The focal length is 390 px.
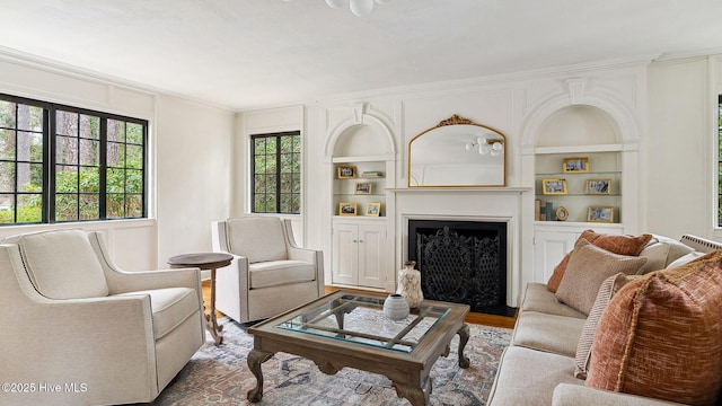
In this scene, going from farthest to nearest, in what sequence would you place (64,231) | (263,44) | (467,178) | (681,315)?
(467,178)
(263,44)
(64,231)
(681,315)

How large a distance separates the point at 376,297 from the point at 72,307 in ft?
5.78

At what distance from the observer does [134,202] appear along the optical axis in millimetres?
4555

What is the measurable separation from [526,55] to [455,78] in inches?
31.9

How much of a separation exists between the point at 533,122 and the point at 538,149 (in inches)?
11.0

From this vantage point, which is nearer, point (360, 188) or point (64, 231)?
point (64, 231)

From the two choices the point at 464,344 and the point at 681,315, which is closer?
the point at 681,315

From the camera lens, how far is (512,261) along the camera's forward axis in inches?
158

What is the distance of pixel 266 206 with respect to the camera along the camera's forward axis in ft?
18.4

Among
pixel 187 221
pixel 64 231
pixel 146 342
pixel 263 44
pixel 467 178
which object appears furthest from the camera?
pixel 187 221

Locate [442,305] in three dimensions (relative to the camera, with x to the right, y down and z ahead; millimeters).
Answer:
(528, 659, 2539)

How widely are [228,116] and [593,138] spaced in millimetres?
4584

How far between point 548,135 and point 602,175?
0.65 metres

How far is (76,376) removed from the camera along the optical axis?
1987 millimetres

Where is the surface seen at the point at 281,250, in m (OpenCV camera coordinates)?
(-0.81, 0.49, 4.03)

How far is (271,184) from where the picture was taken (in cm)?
557

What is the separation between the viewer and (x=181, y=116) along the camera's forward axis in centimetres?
491

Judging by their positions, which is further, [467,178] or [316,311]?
[467,178]

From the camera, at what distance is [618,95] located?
366 centimetres

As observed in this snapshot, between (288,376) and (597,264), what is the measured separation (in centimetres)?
194

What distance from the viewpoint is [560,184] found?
4004mm

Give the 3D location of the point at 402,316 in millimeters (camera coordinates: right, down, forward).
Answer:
(237, 653, 2264)

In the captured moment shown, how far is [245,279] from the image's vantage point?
11.0ft
